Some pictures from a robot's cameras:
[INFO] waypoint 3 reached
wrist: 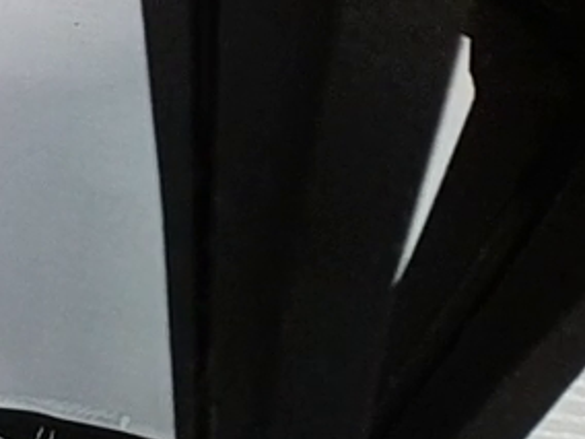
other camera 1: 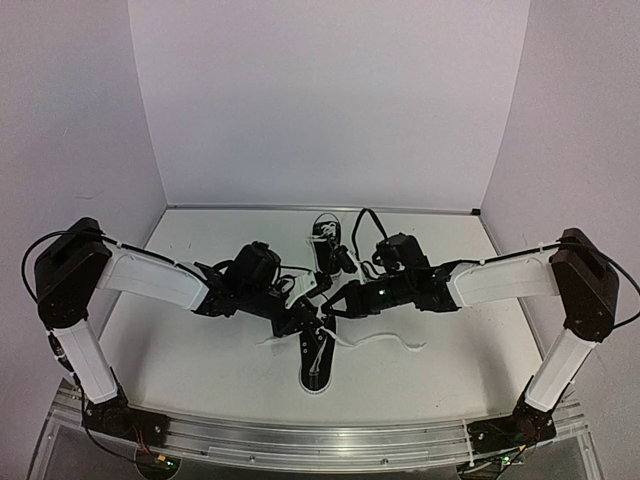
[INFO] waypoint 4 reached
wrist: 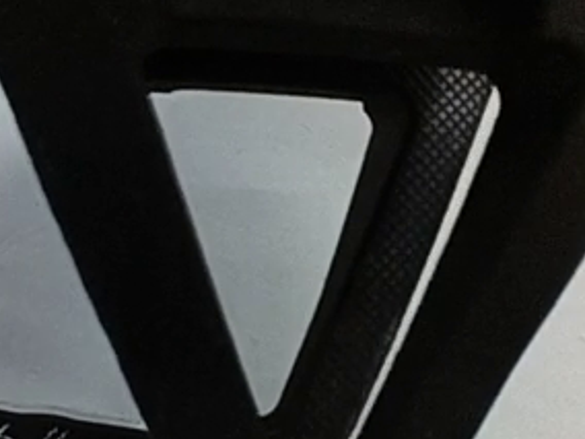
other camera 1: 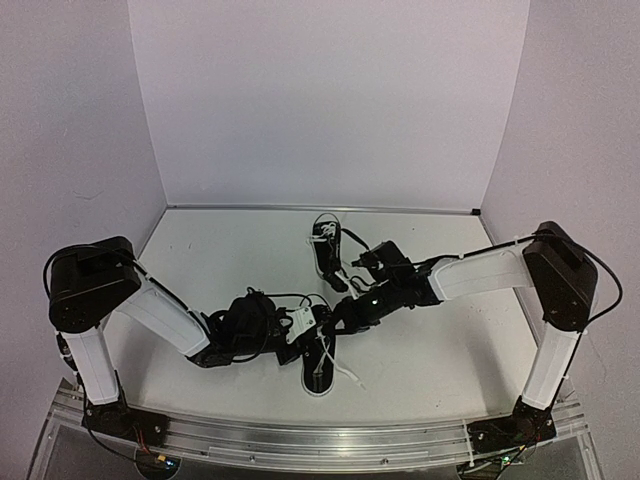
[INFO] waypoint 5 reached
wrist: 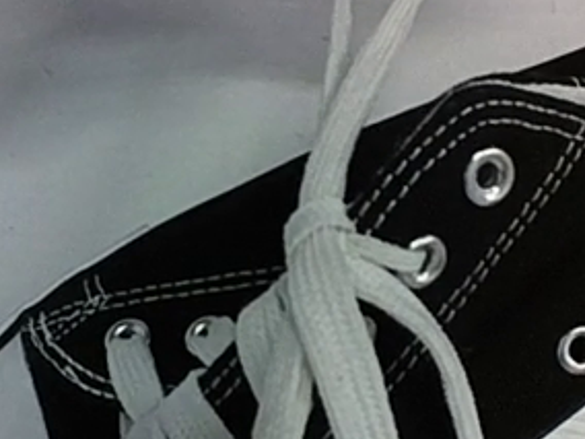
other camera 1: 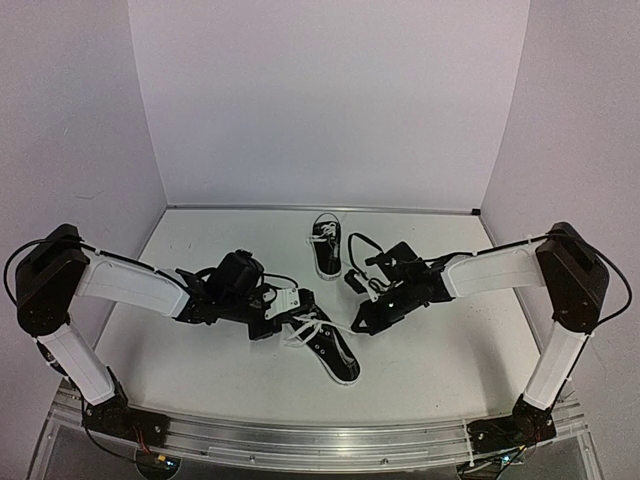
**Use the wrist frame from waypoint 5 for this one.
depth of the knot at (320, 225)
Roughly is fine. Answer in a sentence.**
Relative to the camera, the knot at (320, 225) sits at a depth of 11 cm.

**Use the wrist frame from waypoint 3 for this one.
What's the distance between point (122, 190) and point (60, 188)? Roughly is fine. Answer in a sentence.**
The straight-line distance between point (122, 190) and point (60, 188) is 2 cm.

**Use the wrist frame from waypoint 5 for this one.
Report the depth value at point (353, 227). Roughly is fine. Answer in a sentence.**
Measured from the camera, point (353, 227) is 11 cm away.

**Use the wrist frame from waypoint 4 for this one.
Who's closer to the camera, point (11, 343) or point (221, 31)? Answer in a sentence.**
Point (11, 343) and point (221, 31) differ in depth, and the closer of them is point (221, 31).

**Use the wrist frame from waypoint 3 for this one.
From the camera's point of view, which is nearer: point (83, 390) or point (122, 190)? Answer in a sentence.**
Checking point (83, 390) against point (122, 190), the one with less depth is point (83, 390).

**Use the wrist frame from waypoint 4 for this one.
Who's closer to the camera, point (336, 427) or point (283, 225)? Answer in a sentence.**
Of point (336, 427) and point (283, 225), the camera is closer to point (336, 427).

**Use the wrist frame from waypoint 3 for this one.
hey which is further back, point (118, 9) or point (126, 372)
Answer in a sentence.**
Seen from the camera, of point (118, 9) and point (126, 372) the further one is point (118, 9).

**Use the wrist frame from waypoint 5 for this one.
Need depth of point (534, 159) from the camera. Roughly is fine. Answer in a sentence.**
Relative to the camera, point (534, 159) sits at a depth of 12 cm.

